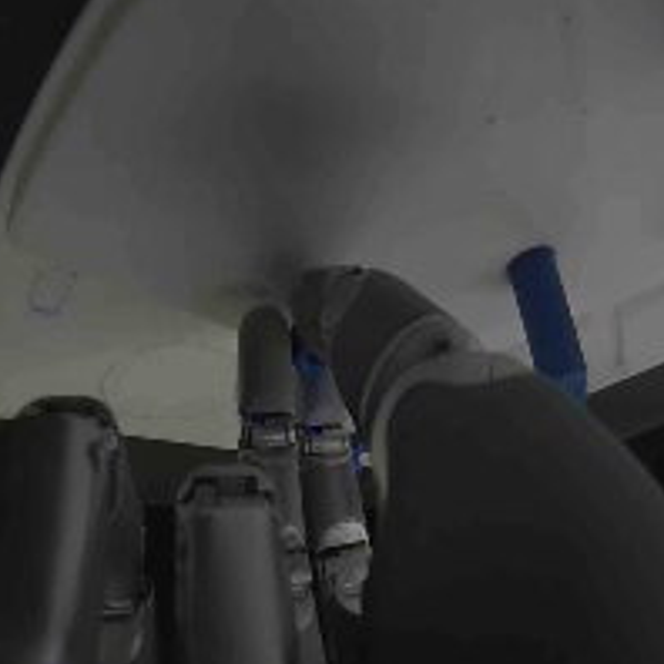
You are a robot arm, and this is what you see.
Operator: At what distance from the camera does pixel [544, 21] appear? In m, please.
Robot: It's roughly 0.075m from the lens.
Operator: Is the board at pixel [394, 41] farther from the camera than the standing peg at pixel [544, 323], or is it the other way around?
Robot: The more distant is the standing peg.
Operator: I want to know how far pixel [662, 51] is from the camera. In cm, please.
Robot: Roughly 9.2cm from the viewpoint.
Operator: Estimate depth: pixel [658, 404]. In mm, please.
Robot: That's 450mm.
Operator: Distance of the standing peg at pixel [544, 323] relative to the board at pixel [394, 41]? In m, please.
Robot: Roughly 0.084m.
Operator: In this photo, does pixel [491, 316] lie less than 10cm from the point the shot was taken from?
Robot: no
